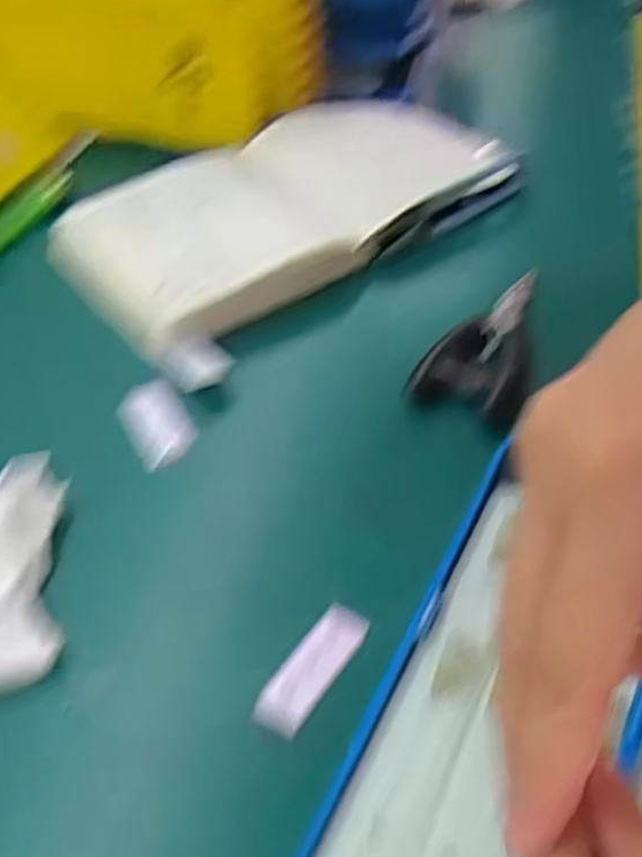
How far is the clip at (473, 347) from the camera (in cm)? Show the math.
Edge pixels: (507, 288), (506, 433)
True span ≈ 7.1 cm
Span in the image = √((507 - 506)² + (433 - 288)²) = 145 px
Focal length ≈ 820 px
Depth = focal length · true span / span in the image = 820 · 7.1 / 145 = 40.2 cm
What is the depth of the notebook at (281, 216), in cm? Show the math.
Edge pixels: (91, 304), (496, 139)
True span ≈ 24.8 cm
Span in the image = √((496 - 91)² + (304 - 139)²) = 437 px
Depth = focal length · true span / span in the image = 820 · 24.8 / 437 = 46.5 cm
